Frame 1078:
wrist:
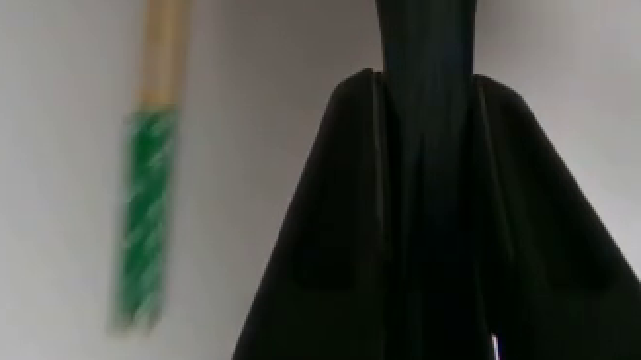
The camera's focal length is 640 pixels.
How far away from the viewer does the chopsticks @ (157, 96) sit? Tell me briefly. I'd estimate 23.6 centimeters.
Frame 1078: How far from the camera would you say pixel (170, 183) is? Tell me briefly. About 24.2 centimeters from the camera.
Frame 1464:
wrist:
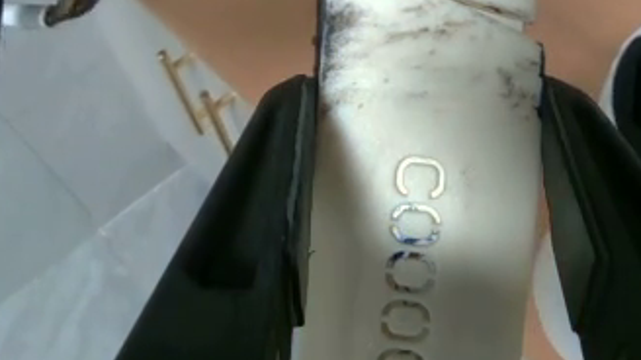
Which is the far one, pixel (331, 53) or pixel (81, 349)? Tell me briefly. pixel (81, 349)
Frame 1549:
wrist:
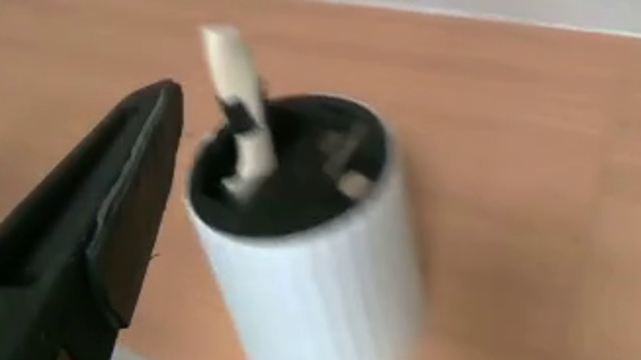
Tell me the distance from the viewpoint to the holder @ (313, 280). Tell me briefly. Around 41.9 centimeters.
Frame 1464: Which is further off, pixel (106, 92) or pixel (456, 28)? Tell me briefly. I think pixel (106, 92).
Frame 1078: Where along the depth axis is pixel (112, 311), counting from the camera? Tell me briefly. I'd say 24.3 centimeters.
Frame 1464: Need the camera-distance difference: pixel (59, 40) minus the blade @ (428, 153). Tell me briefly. My estimate is 94.0 centimeters.
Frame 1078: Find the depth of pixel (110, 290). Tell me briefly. Close to 24.4 centimeters.
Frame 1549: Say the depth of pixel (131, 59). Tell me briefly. Around 102.2 centimeters.
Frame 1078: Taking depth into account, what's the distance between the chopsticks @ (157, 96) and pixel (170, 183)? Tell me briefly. I'd say 3.2 centimeters.
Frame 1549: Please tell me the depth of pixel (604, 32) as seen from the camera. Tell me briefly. Depth: 80.8 centimeters.
